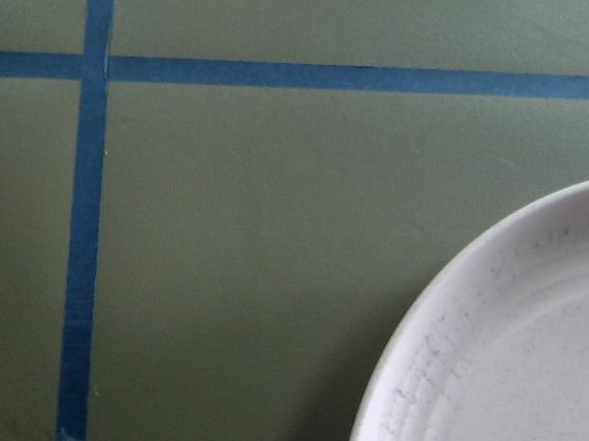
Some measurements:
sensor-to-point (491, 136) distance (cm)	19.3
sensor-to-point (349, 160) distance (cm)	18.9
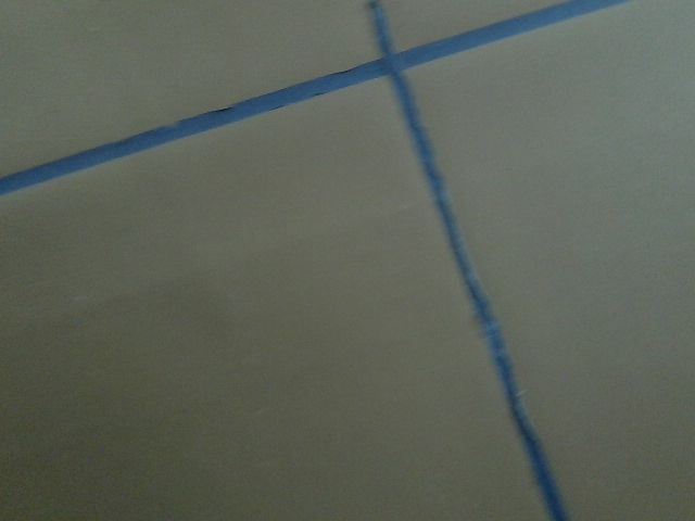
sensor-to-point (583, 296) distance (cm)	30.0
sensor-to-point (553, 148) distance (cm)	30.0
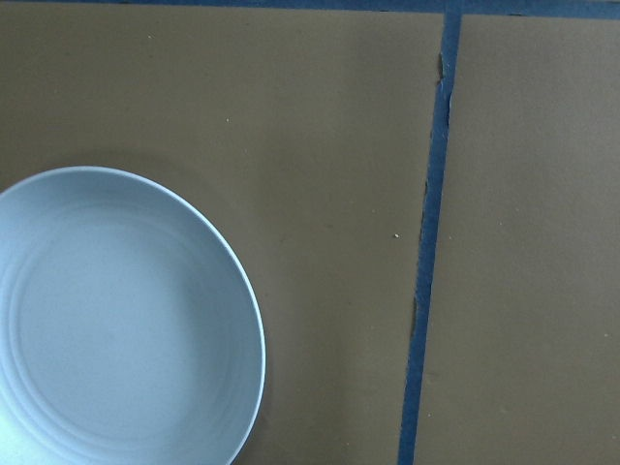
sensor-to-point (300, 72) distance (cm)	28.2
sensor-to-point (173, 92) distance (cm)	29.4
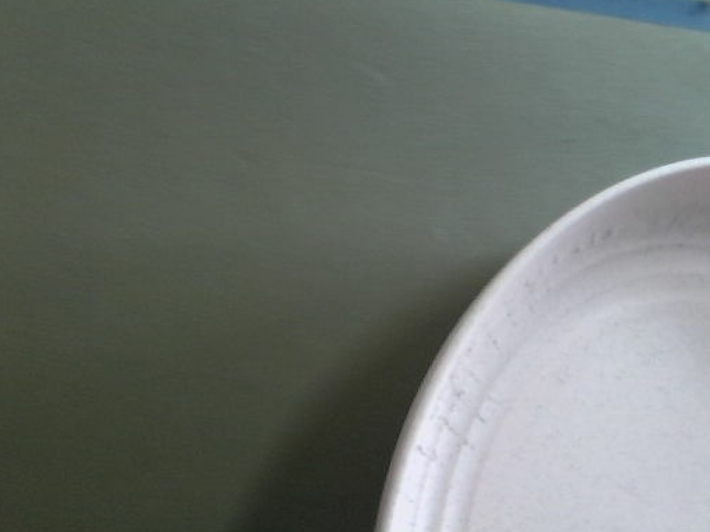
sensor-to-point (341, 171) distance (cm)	18.6
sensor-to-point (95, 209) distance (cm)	16.7
